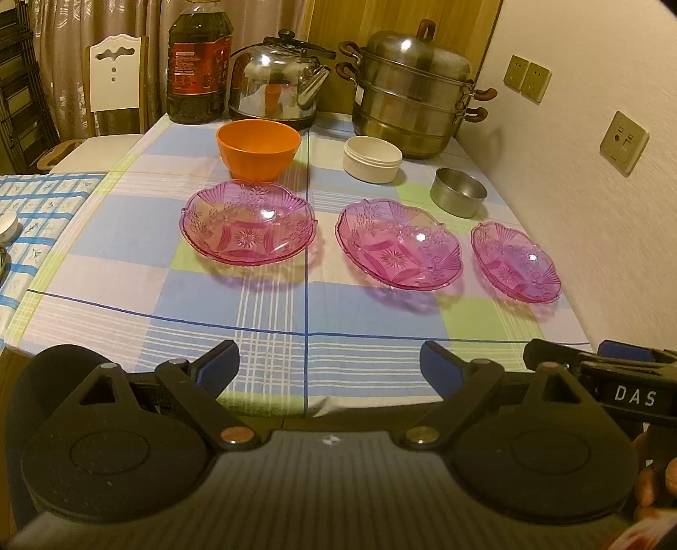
What distance is pixel 412,42 from the camera at in cm? Leave out the unit. Answer: 52.0
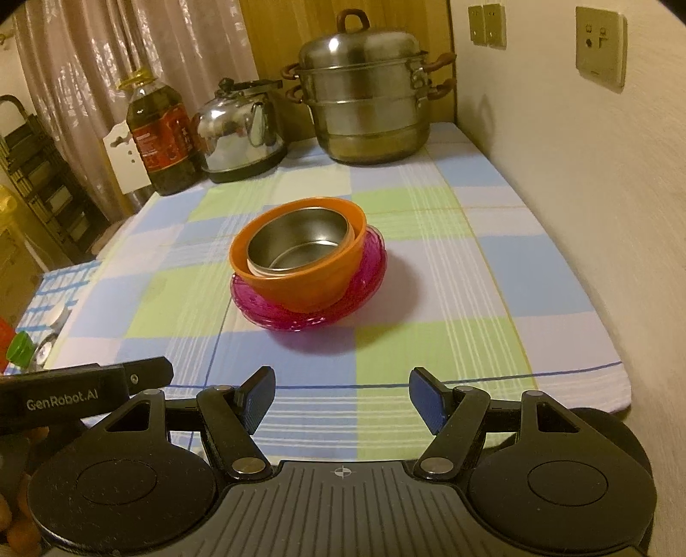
What distance is pixel 448,53 from the camera at in cm? Leave out the unit. Answer: 43.6
